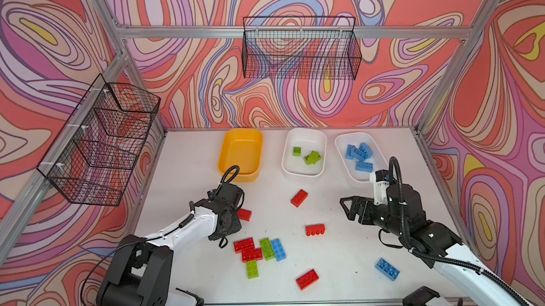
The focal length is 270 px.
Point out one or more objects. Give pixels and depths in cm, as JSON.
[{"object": "blue lego brick", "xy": [351, 152], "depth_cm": 111.4}, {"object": "blue lego brick", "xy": [362, 154], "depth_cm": 111.6}, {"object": "blue lego brick", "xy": [363, 167], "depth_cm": 108.5}, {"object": "small green lego brick", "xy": [314, 157], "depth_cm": 108.9}, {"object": "green lego brick cluster", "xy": [268, 251], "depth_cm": 86.2}, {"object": "blue lego brick cluster", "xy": [278, 245], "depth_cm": 87.5}]
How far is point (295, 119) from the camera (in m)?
1.259
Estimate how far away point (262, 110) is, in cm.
121.7
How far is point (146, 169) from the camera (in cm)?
114.9
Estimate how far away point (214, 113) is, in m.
1.224
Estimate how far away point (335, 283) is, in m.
0.818
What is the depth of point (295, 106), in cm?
120.7
